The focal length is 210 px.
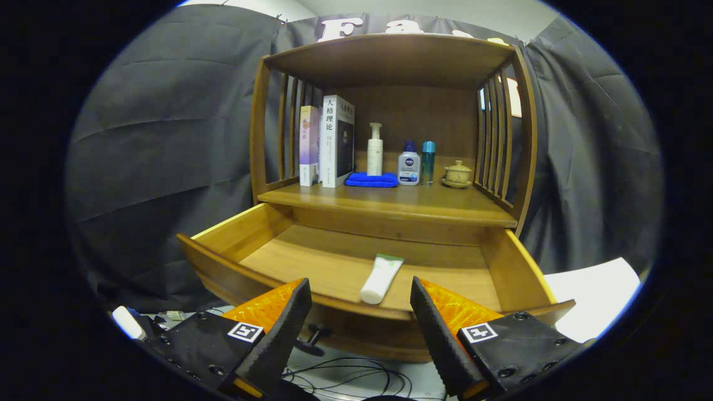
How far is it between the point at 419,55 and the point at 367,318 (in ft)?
1.820

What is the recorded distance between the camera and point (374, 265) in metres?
0.362

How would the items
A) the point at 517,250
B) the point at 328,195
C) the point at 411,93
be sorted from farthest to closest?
the point at 411,93 > the point at 328,195 > the point at 517,250

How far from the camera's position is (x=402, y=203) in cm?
38.9

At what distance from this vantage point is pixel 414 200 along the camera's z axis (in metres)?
0.410

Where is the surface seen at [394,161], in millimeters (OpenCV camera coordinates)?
(124, -148, 663)

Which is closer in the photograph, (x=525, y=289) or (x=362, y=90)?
(x=525, y=289)

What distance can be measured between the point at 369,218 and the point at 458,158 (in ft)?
1.247

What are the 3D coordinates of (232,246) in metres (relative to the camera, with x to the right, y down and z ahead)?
(-0.247, 0.104, 0.347)

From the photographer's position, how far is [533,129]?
0.722 ft

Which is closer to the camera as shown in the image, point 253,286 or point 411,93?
point 253,286

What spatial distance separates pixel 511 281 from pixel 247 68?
1.416m

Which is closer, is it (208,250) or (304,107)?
(208,250)

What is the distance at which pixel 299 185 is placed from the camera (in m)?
0.548

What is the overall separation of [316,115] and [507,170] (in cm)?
49.6

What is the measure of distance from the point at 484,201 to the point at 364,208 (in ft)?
0.904

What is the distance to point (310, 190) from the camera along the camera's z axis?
0.492 metres

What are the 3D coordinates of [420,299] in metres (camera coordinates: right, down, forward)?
(0.041, 0.075, 0.116)

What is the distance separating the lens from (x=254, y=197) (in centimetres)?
43.7

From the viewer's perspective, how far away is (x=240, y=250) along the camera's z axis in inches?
14.42

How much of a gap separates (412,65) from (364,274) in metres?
0.571

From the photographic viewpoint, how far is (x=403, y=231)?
46.2 cm

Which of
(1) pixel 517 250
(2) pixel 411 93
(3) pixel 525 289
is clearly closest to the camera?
(3) pixel 525 289
